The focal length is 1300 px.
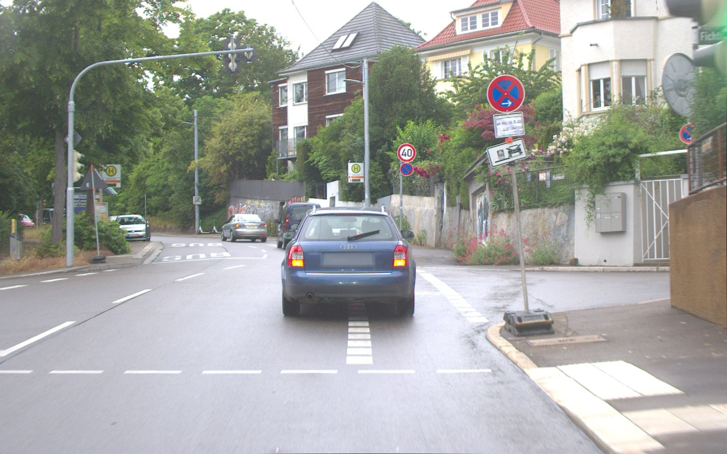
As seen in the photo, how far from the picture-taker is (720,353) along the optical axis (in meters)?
11.7

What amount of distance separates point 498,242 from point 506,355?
20.6m

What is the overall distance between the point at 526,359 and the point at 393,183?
158 ft

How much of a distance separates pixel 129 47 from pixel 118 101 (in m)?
1.89

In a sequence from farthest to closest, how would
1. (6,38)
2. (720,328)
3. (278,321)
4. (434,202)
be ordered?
(434,202) → (6,38) → (278,321) → (720,328)

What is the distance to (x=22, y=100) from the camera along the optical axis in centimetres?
3936

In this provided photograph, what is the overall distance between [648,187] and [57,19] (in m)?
18.4

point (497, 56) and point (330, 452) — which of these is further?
point (497, 56)

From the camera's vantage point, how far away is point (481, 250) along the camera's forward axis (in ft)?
111

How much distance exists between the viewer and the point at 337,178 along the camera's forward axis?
74505mm

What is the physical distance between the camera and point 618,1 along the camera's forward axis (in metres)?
48.3

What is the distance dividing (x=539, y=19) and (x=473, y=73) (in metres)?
6.23

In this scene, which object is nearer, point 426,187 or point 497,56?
point 426,187

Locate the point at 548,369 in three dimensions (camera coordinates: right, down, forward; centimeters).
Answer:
(165, 128, 1140)

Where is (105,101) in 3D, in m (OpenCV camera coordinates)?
(-7.91, -3.71, 40.12)

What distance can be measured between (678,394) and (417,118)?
5100 cm

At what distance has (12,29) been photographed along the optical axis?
36602 mm

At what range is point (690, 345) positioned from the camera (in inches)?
486

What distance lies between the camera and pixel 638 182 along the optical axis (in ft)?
98.1

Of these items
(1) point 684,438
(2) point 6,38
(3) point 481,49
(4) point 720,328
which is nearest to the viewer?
(1) point 684,438

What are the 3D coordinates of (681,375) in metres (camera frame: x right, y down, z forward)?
(2.58, 1.23, 10.43)

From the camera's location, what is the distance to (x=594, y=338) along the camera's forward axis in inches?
524

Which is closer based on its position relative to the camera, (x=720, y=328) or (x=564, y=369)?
(x=564, y=369)
